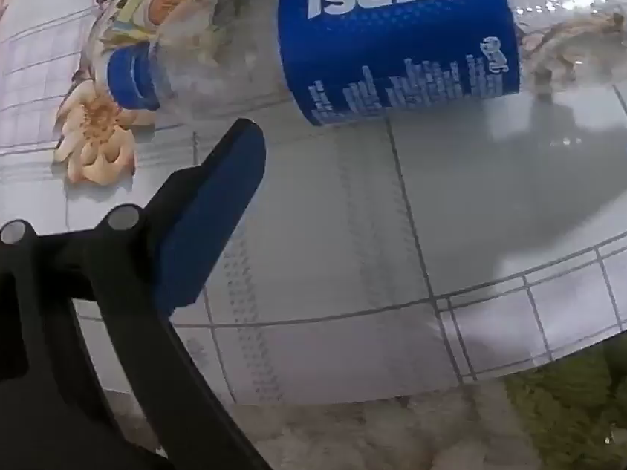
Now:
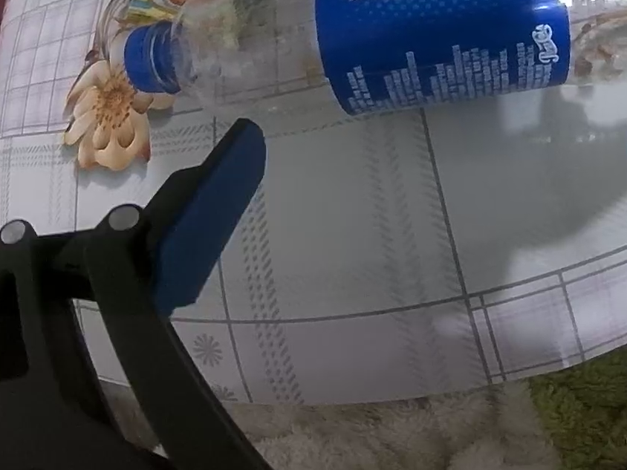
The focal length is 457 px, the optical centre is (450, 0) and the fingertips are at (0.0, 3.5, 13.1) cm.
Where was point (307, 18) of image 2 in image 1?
[273, 36]
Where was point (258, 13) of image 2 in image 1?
[231, 32]
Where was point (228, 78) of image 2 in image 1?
[204, 94]
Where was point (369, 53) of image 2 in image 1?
[330, 68]
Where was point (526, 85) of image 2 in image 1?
[480, 94]
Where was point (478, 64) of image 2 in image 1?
[430, 75]
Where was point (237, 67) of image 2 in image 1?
[210, 84]
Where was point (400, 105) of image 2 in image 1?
[363, 115]
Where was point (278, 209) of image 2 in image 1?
[256, 218]
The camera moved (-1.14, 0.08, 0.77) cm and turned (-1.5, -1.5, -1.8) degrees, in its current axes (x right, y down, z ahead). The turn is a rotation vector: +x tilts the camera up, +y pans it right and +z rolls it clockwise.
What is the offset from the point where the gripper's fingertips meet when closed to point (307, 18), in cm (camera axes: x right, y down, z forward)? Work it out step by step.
In image 1: (273, 36)
Lens distortion: too large to triangulate
Estimated depth ≈ 14.0 cm
Right of the camera ≈ -4.6 cm
Down from the camera ≈ 0.6 cm
From the fingertips = (right, down, depth) - fingertips = (-4.6, 0.6, 14.0) - (0.0, 3.5, 13.1) = (-4.6, -2.9, 0.9) cm
Between the fingers? no
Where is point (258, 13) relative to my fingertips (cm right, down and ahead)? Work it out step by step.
In image 1: (231, 32)
Lens distortion: too large to triangulate
Estimated depth ≈ 14.4 cm
Right of the camera ≈ -6.5 cm
Down from the camera ≈ 0.4 cm
From the fingertips = (right, down, depth) - fingertips = (-6.5, 0.4, 14.4) - (0.0, 3.5, 13.1) = (-6.5, -3.1, 1.3) cm
Between the fingers? no
